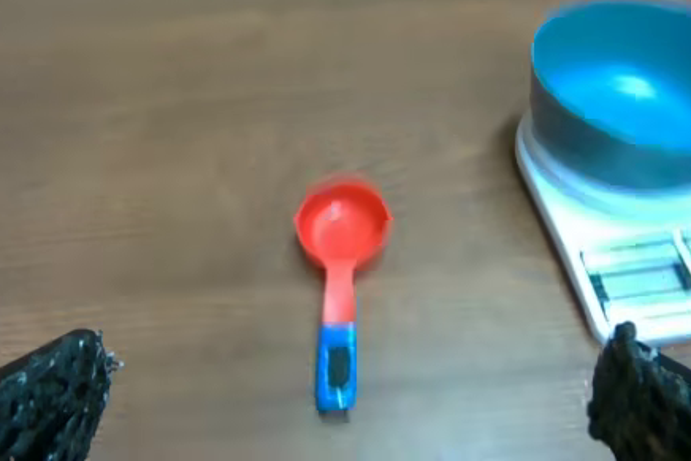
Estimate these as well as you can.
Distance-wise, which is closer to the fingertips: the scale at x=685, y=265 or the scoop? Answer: the scoop
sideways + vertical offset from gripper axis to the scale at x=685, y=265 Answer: right: 0.215 m; down: 0.128 m
